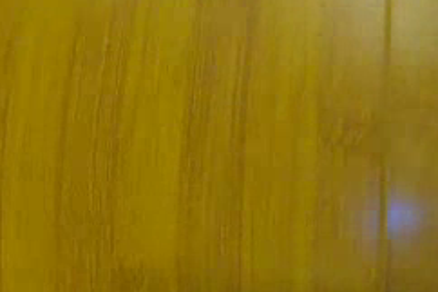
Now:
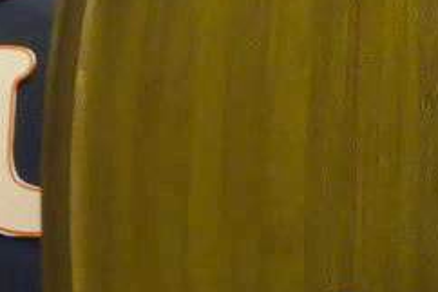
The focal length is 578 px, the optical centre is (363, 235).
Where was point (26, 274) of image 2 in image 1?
out of view
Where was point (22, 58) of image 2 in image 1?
out of view
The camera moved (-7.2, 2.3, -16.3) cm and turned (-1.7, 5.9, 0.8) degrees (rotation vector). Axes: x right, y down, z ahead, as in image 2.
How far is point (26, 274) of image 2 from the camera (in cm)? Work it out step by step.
In image 1: out of view, so can't triangulate
Depth by eye: about 75.4 cm
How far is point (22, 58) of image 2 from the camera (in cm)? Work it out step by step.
In image 1: out of view, so can't triangulate
Depth by eye: about 70.7 cm
